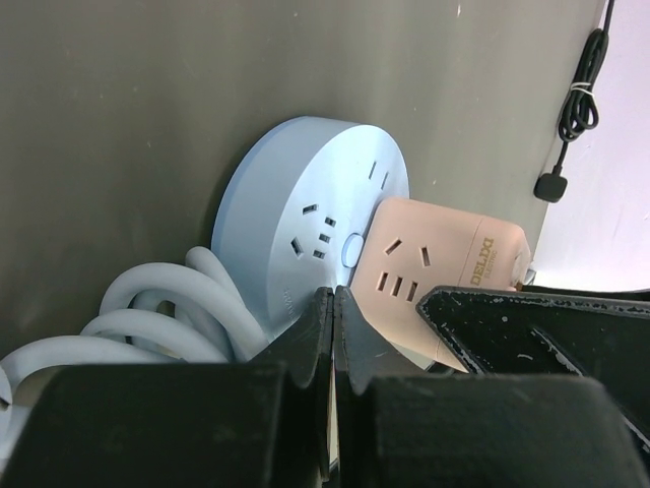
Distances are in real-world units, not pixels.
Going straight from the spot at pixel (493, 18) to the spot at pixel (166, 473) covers 33.3 cm.
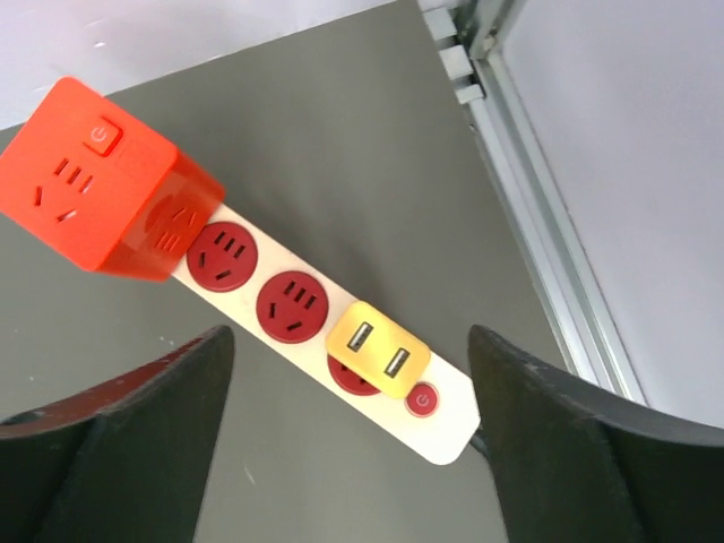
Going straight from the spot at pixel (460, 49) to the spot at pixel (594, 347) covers 20.7 cm.
